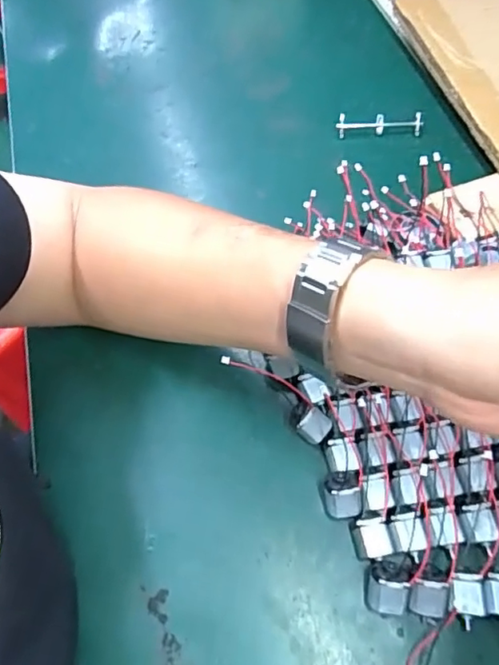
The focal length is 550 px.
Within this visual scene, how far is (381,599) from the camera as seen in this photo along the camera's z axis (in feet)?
1.054

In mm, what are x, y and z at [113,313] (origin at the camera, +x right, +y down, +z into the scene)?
(-84, -13, 328)

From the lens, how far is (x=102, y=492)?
35.1cm

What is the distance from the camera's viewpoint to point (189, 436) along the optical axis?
1.201 ft

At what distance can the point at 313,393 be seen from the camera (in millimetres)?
374

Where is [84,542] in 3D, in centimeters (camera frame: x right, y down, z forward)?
(-10.2, 12.4, 34.0)

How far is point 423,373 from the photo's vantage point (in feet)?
0.704

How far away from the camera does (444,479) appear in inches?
13.82

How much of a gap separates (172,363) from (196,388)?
1.05 inches

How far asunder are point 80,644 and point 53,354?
0.175 metres

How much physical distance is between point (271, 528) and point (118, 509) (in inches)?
3.67

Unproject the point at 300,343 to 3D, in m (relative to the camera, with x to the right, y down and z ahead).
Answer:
(0.021, 0.003, 0.262)

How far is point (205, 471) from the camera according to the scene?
36.0 cm

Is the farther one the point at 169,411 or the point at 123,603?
the point at 169,411

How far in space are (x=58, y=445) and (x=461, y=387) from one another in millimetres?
256

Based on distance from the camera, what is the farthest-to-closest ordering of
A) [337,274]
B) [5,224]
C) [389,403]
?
[389,403], [5,224], [337,274]

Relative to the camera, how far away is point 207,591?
33.6cm

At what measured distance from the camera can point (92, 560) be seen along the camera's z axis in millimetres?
337

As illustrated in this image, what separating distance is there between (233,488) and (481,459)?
0.146 meters

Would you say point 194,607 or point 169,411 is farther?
point 169,411

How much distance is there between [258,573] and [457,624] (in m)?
0.106

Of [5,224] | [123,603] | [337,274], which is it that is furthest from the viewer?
[123,603]
